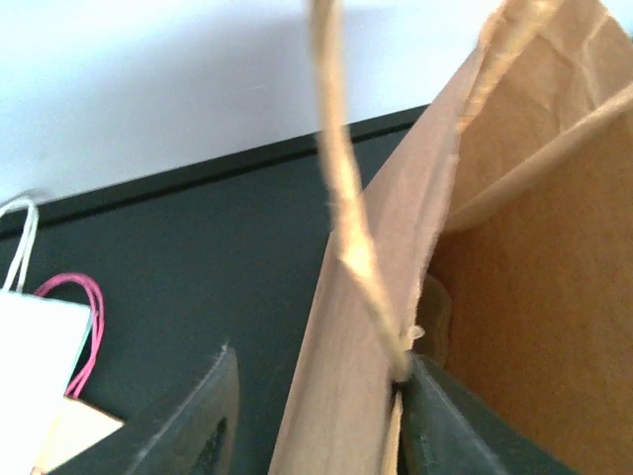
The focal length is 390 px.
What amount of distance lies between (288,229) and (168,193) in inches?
5.22

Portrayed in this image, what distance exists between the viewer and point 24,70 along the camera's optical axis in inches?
10.15

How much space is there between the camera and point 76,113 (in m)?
0.304

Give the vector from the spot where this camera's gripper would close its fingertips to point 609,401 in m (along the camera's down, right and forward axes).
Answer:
(0.044, 0.139, 0.088)

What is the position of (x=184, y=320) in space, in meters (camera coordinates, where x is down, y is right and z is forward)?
(0.075, -0.126, 0.365)

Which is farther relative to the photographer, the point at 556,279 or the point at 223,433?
the point at 556,279

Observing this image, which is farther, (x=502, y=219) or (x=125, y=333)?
(x=125, y=333)

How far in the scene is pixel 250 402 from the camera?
0.349m

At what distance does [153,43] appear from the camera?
277 mm

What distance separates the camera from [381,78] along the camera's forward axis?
1.398 ft

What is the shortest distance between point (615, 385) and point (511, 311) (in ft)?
0.291

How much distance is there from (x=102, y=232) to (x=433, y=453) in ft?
1.290

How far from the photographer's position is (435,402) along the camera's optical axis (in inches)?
2.72

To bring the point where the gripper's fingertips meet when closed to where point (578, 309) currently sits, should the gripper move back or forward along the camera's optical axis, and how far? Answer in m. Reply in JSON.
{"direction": "forward", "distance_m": 0.116}

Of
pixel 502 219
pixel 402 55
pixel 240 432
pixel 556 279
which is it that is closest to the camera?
pixel 556 279

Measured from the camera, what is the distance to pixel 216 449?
81 mm

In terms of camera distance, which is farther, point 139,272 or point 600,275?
point 139,272

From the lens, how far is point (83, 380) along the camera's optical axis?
32.4 cm

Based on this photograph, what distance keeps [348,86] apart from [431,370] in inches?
15.23

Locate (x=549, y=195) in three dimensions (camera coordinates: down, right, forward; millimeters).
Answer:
(-28, 143, 237)

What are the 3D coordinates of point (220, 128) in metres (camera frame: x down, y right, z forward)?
(-0.113, -0.099, 0.391)

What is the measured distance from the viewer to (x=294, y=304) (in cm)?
38.7

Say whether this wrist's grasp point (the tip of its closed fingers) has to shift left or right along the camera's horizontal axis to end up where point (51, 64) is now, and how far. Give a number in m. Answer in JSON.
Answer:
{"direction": "left", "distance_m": 0.182}

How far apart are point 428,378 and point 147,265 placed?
35.6cm

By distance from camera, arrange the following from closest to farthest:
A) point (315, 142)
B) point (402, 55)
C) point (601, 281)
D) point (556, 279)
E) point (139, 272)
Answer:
1. point (601, 281)
2. point (556, 279)
3. point (139, 272)
4. point (402, 55)
5. point (315, 142)

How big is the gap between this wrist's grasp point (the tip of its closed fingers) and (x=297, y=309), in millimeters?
293

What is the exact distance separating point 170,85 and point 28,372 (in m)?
0.258
